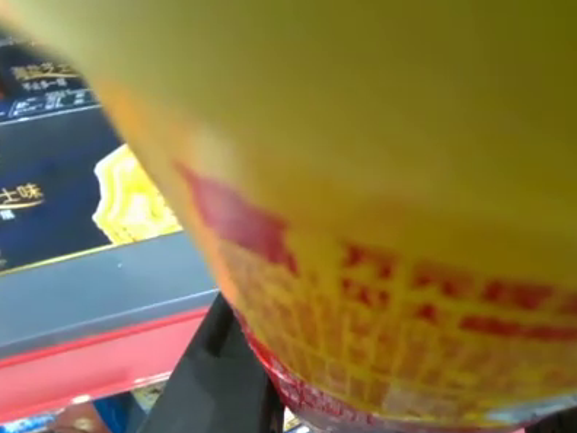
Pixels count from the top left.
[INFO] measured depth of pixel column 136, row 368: 31 cm
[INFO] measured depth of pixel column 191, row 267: 33 cm
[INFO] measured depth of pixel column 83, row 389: 30 cm
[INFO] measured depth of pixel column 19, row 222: 32 cm
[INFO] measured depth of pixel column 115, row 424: 60 cm
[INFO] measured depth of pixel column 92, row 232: 34 cm
